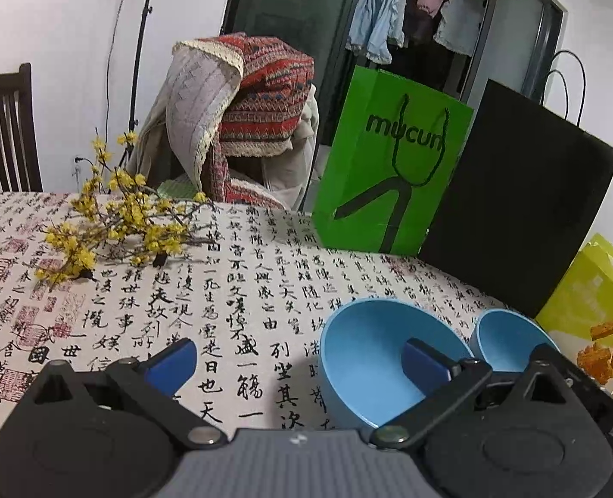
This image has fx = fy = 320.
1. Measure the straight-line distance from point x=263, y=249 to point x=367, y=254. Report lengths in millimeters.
168
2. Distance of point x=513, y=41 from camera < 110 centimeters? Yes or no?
no
